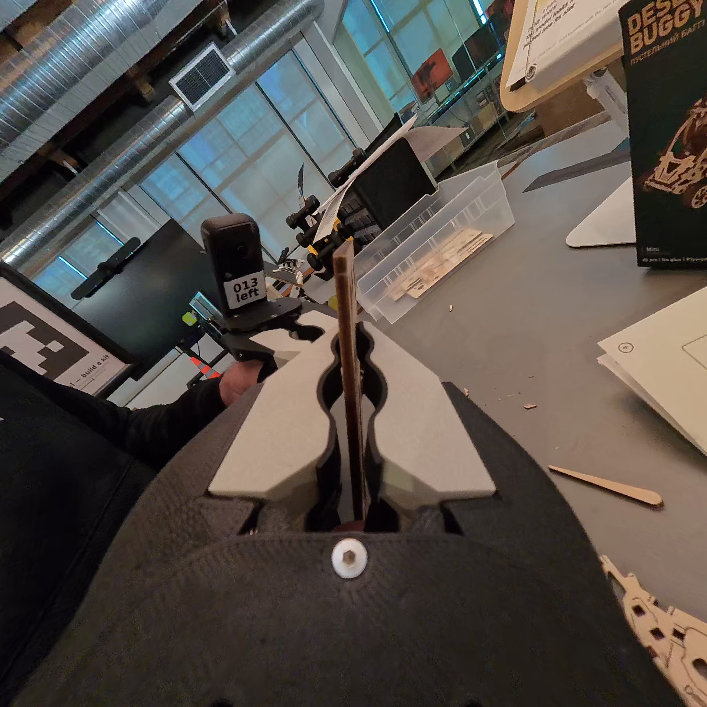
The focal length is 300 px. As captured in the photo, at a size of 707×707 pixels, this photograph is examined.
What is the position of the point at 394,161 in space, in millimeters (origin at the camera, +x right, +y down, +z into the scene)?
(93, -433, 669)

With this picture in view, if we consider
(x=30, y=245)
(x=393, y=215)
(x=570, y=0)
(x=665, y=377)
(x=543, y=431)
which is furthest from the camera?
(x=30, y=245)

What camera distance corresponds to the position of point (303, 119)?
451.1cm

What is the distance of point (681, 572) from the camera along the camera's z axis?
0.133m

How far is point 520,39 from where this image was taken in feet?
1.056

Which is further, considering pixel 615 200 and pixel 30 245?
pixel 30 245

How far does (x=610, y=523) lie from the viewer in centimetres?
16.0

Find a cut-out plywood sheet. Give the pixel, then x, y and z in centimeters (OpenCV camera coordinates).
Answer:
(658, 631), at (12.9, 11.7, 12.5)

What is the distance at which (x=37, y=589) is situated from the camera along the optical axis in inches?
6.28

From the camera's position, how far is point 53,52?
6.986 feet

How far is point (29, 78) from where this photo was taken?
213.6cm

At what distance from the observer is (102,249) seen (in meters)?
4.078

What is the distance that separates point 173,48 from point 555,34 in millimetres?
4528

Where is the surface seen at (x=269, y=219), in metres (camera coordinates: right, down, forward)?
(-1.337, -2.137, 4.735)

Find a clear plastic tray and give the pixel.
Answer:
(440, 245)

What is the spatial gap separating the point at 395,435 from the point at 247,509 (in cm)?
3.8

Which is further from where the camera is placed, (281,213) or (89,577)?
(281,213)

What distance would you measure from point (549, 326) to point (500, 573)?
298 millimetres

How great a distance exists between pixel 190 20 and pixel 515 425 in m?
4.748
